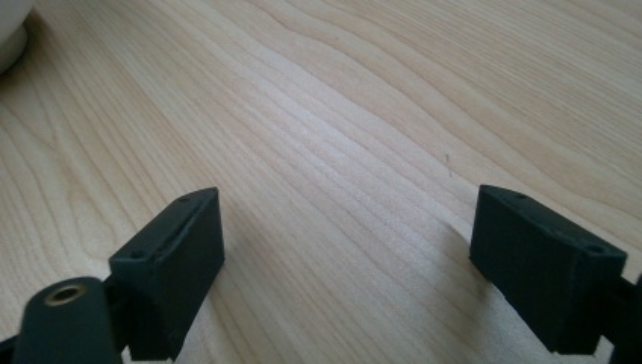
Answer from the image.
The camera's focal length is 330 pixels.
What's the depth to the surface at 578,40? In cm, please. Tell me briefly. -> From the viewpoint of this photo, the surface at 578,40 is 15.1 centimeters away.
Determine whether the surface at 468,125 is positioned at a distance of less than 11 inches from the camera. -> Yes.
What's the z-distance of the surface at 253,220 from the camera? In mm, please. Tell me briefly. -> The z-distance from the camera to the surface at 253,220 is 107 millimeters.
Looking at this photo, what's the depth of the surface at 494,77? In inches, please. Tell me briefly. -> In this image, the depth of the surface at 494,77 is roughly 5.5 inches.
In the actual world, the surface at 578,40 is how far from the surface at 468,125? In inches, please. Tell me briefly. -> The distance of the surface at 578,40 from the surface at 468,125 is about 3.2 inches.
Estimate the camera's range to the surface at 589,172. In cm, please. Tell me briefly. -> The surface at 589,172 sits 11.6 centimeters from the camera.
